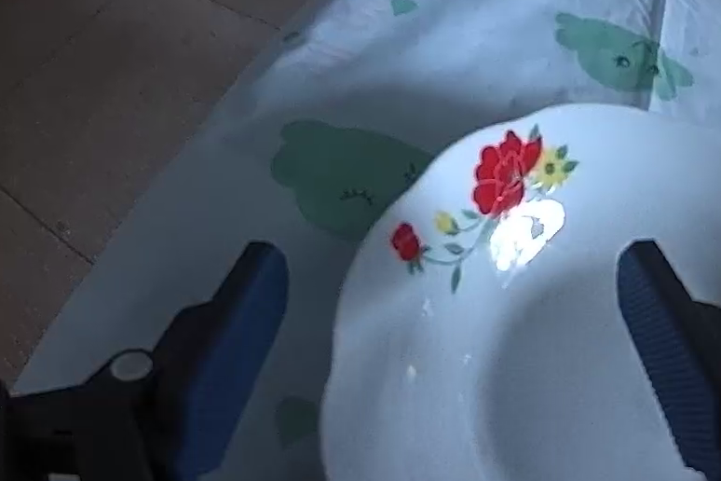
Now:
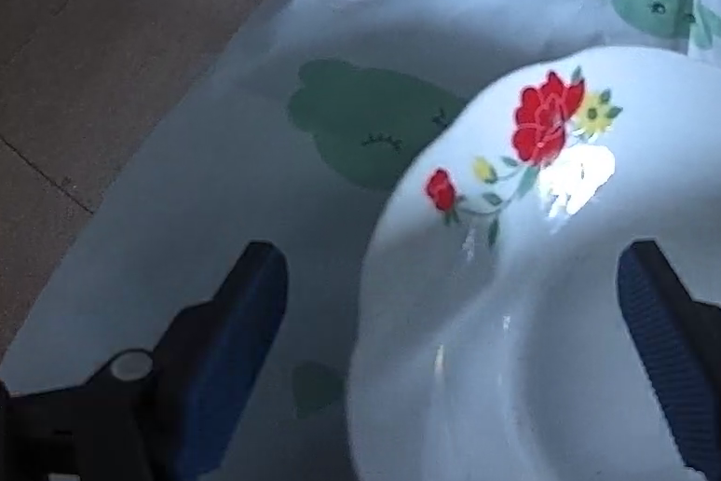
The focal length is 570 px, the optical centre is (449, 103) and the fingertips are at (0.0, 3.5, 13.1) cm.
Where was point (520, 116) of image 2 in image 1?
[480, 173]
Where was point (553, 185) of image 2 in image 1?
[510, 236]
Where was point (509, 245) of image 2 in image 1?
[470, 291]
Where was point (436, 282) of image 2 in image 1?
[402, 325]
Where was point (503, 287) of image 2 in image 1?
[465, 329]
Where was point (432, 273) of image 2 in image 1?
[398, 316]
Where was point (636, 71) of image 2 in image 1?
[593, 127]
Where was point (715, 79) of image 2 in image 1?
[672, 132]
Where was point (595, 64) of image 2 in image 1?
[553, 122]
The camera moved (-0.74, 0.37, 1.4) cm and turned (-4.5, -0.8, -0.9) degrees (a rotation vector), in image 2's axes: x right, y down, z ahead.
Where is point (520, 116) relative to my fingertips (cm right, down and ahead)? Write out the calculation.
In image 1: (480, 173)
Lens distortion: small
With the camera's turn undone = (480, 173) rotated by (4.5, 0.8, 0.9) degrees = (487, 128)
Shift in x = 487 − 520 = -33 px
Pixels from centre = 487 − 449 = 38 px
Depth = (focal length × move right − pixels from centre × move ahead) ÷ shift = (570 × (-0.74) − 38 × 1.4) ÷ (-33) = (-421.8 − 53.2) ÷ (-33) = -475 ÷ (-33) = 14.4 cm
Right of the camera = (x − centre x) × depth ÷ focal length = (520 − 449) × 14.4 ÷ 570 = 1.8 cm
Down from the camera = (y − centre y) × depth ÷ focal length = (116 − 103) × 14.4 ÷ 570 = 0.3 cm
From the fingertips = (right, down, depth) − fingertips = (1.8, 0.3, 14.4) − (0.0, 3.5, 13.1) = (1.8, -3.2, 1.3) cm
Would the fingertips close on that exact spot? no
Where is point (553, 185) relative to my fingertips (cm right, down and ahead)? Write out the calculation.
In image 1: (510, 236)
Lens distortion: small
With the camera's turn undone = (510, 236) rotated by (4.5, 0.8, 0.9) degrees = (515, 191)
Shift in x = 515 − 553 = -38 px
Pixels from centre = 515 − 449 = 66 px
Depth = (focal length × move right − pixels from centre × move ahead) ÷ shift = (570 × (-0.74) − 66 × 1.4) ÷ (-38) = (-421.8 − 92.4) ÷ (-38) = -514.2 ÷ (-38) = 13.5 cm
Right of the camera = (x − centre x) × depth ÷ focal length = (553 − 449) × 13.5 ÷ 570 = 2.5 cm
Down from the camera = (y − centre y) × depth ÷ focal length = (185 − 103) × 13.5 ÷ 570 = 1.9 cm
From the fingertips = (right, down, depth) − fingertips = (2.5, 1.9, 13.5) − (0.0, 3.5, 13.1) = (2.5, -1.6, 0.4) cm
Would the fingertips close on that exact spot? maybe
